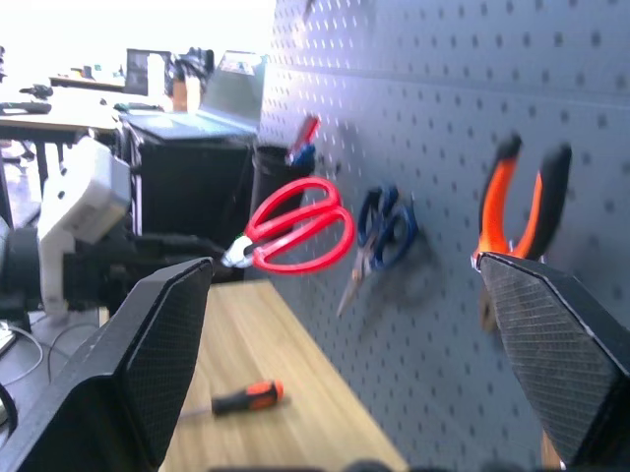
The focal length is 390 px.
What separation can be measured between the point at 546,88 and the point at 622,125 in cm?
5.4

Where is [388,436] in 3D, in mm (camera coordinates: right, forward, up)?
(87, 424, -220)

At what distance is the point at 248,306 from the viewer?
65.5cm

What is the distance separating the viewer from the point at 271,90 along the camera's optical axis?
700 millimetres

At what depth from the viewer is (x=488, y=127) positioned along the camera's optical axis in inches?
11.63

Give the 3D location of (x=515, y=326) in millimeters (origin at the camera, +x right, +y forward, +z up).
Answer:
(48, 89, -21)

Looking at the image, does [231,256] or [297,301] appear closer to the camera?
[231,256]

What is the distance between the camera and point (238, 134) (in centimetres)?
90.9

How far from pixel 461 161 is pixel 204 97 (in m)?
0.982

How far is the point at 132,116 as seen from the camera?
1.015 meters

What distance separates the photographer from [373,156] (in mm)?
419

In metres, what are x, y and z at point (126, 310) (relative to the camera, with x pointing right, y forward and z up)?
(-0.034, 0.072, -0.014)

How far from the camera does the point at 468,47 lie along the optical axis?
0.311 metres

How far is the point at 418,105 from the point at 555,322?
0.322 m

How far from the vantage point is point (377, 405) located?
441 mm

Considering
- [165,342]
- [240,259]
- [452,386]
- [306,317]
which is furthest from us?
[306,317]

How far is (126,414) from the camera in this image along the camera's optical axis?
0.063m

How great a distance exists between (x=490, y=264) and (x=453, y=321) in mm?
254

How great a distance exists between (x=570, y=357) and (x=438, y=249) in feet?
0.927

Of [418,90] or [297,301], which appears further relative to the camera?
[297,301]

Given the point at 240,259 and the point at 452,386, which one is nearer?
the point at 240,259

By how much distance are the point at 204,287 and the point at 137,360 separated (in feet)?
0.117

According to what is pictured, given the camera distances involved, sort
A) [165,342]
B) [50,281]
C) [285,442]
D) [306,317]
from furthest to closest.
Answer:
1. [306,317]
2. [285,442]
3. [50,281]
4. [165,342]
